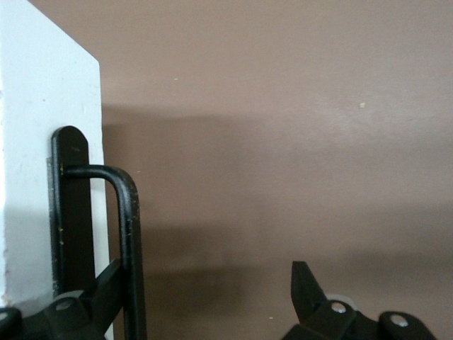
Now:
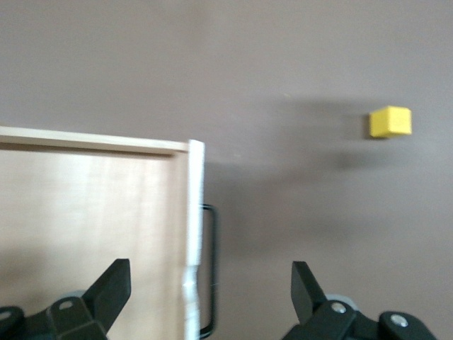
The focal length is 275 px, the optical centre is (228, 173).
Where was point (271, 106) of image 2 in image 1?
[429, 14]
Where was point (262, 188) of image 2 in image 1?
[415, 160]
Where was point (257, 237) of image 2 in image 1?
[408, 245]
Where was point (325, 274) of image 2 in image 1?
out of view
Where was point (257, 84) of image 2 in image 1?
out of view
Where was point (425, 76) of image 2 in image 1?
out of view
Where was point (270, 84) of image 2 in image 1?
out of view
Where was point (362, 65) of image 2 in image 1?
out of view
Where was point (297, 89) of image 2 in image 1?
out of view
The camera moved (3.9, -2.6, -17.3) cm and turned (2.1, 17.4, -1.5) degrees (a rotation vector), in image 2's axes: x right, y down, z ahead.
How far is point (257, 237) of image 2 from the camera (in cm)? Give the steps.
Match in image 1: (408, 245)
Lens distortion: small
With the camera's turn undone = (408, 245) rotated by (-2.1, -17.4, 1.5) degrees = (305, 249)
Disparity in x = 305 - 257 = 48 px
Pixels from centre = 305 - 228 = 77 px
Depth = (focal length · move right - pixels from centre · move ahead) / disparity = (275 · 3.9 - 77 · (-17.3)) / 48 = (1072.5 - (-1332.1)) / 48 = 2404.6 / 48 = 50.1 cm
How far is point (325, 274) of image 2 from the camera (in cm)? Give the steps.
Match in image 1: out of view, so can't triangulate
Estimated depth ≈ 51.8 cm
